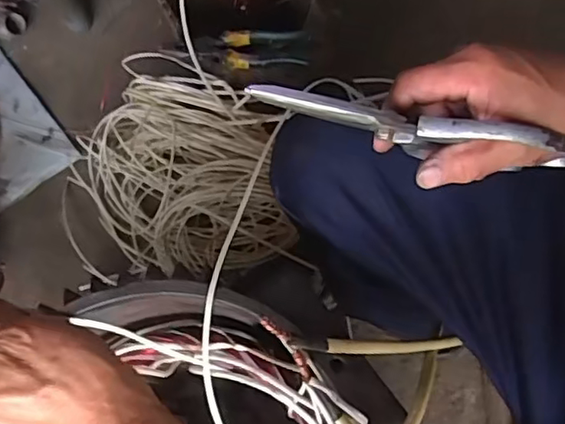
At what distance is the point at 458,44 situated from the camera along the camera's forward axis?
1.118 m

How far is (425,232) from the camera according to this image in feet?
1.589

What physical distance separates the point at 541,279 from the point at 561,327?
41mm

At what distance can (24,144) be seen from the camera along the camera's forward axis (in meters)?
1.055

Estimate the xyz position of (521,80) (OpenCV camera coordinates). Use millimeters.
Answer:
(132, -73, 326)

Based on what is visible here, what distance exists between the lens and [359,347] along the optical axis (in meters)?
0.472

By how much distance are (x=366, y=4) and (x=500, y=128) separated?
0.907 meters

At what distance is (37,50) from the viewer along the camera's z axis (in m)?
1.087

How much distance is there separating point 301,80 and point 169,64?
0.183m

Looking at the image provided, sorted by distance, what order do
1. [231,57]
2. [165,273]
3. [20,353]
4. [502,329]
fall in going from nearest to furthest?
[20,353] < [502,329] < [231,57] < [165,273]

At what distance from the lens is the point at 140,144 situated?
3.056 ft

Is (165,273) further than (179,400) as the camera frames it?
Yes

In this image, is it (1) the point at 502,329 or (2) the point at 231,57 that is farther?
(2) the point at 231,57

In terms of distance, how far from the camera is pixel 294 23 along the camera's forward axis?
0.906 m

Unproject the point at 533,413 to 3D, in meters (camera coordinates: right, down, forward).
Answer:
(0.199, 0.160, 0.468)

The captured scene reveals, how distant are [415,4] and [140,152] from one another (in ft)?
1.939

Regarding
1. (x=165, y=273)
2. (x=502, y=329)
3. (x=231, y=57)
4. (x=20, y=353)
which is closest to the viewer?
(x=20, y=353)

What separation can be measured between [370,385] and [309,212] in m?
0.147

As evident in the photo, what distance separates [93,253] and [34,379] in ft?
2.231

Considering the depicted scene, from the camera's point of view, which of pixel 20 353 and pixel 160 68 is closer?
pixel 20 353

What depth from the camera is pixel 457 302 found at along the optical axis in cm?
49.0

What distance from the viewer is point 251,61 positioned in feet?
2.500

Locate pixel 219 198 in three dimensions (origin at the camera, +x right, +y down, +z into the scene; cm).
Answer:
(-8.9, -2.0, 84.2)
